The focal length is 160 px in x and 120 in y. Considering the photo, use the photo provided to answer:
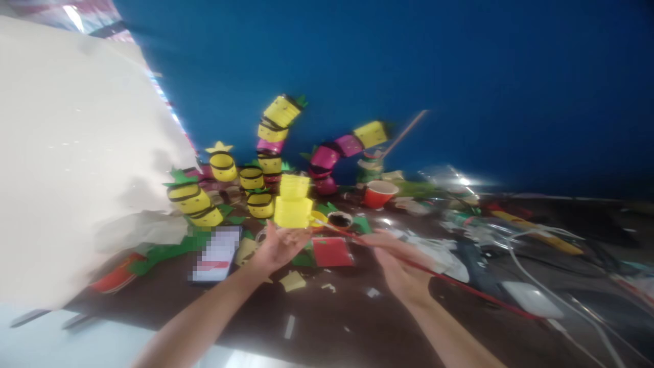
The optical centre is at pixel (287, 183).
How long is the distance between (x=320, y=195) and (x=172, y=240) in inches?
16.01

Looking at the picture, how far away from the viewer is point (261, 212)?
1.350ft

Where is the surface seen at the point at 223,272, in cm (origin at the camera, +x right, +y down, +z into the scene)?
(-12.7, 23.3, 32.2)

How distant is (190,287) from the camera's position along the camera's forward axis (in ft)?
1.019

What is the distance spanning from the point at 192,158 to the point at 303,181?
35.7cm

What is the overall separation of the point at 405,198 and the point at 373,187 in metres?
0.140

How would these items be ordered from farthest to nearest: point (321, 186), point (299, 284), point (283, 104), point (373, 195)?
point (321, 186) > point (373, 195) > point (283, 104) > point (299, 284)

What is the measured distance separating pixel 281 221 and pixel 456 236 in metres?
0.413

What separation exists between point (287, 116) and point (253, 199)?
0.274 metres

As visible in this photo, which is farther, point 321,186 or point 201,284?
point 321,186

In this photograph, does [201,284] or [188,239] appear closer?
[201,284]

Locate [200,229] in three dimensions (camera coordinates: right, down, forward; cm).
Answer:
(-22.1, 15.4, 41.0)

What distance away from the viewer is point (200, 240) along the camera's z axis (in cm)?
40.5

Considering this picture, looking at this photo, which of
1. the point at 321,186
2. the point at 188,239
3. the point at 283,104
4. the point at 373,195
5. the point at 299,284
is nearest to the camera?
the point at 299,284

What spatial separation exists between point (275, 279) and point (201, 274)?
0.145m

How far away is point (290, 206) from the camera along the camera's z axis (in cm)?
27.7

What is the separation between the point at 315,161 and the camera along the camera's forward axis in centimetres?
41.7

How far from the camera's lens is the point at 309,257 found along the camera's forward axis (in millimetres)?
344

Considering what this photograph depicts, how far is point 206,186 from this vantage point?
0.476 meters

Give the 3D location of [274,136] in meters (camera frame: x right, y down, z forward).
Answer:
(-0.033, -0.151, 0.393)

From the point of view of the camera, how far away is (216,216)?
41.4 cm

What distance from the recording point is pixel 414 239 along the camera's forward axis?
1.164 feet

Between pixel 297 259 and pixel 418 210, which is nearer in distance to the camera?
pixel 297 259
